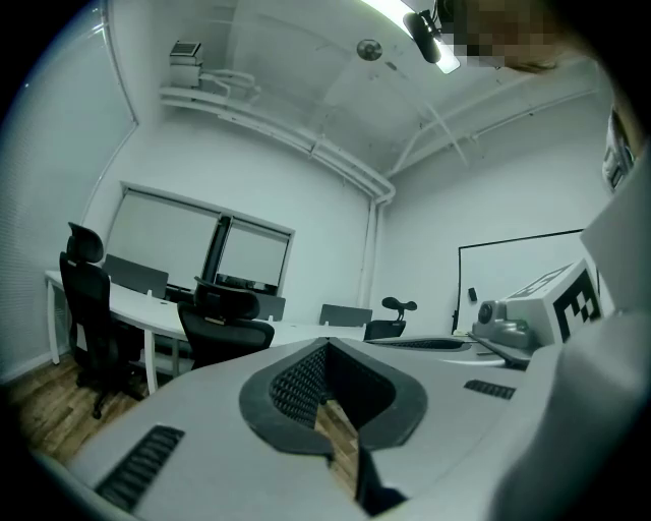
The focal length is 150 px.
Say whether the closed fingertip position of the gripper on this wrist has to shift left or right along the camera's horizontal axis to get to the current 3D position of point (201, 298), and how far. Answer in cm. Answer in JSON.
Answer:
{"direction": "left", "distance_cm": 56.4}

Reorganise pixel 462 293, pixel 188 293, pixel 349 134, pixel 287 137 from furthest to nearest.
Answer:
pixel 349 134
pixel 287 137
pixel 188 293
pixel 462 293

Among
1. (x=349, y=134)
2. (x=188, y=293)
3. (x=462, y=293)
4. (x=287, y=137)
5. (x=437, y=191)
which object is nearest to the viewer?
(x=462, y=293)

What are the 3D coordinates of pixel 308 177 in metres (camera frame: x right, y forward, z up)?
(-0.214, 1.834, 1.092)

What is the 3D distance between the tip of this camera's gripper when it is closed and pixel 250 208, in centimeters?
167.3

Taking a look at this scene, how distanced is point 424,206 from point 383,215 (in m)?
0.683

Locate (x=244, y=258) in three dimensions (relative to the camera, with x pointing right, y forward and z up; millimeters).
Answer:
(-872, 1558, 35)

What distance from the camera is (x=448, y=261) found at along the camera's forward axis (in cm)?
144.5

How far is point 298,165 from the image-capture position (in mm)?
1780

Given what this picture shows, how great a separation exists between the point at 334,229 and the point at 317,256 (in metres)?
0.437

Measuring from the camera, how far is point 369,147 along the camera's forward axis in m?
2.074

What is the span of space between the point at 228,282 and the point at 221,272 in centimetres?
12.9

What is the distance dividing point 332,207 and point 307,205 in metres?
0.349

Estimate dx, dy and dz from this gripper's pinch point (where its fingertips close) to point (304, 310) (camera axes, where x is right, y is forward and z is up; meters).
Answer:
(-0.233, 1.521, -0.479)

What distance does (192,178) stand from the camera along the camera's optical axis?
1170mm

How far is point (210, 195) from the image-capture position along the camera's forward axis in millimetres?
1259

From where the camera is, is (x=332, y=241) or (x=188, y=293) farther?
(x=332, y=241)

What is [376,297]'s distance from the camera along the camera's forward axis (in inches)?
82.04

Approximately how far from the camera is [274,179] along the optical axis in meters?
1.607

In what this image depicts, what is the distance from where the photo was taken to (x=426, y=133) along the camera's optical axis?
5.140 feet

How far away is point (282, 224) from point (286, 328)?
1.055 meters

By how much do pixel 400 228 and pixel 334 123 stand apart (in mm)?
1802

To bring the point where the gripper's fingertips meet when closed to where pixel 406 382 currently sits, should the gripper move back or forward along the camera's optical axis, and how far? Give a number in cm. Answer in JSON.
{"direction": "back", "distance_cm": 4.8}

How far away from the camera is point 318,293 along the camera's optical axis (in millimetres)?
1741

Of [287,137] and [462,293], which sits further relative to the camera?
[287,137]

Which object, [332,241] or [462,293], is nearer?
[462,293]

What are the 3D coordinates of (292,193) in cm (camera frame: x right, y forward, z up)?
(-38.6, 170.2, 80.4)
